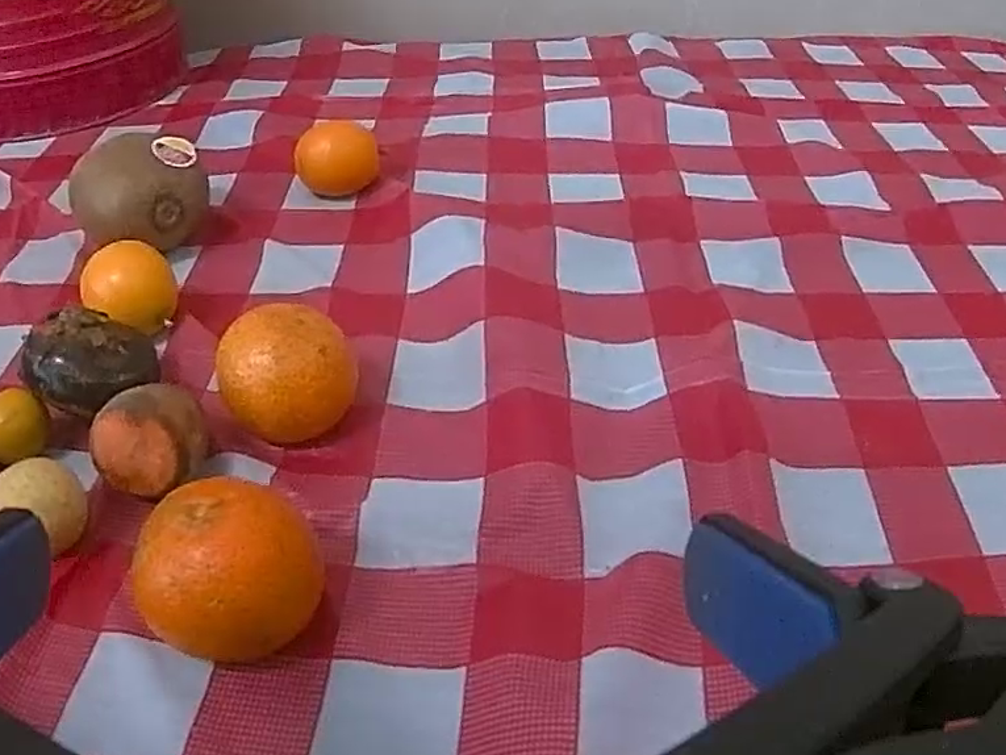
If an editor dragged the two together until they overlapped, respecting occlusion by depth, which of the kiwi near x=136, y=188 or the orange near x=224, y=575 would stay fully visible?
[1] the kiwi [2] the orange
[2]

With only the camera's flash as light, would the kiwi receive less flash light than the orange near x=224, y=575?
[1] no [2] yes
[2]

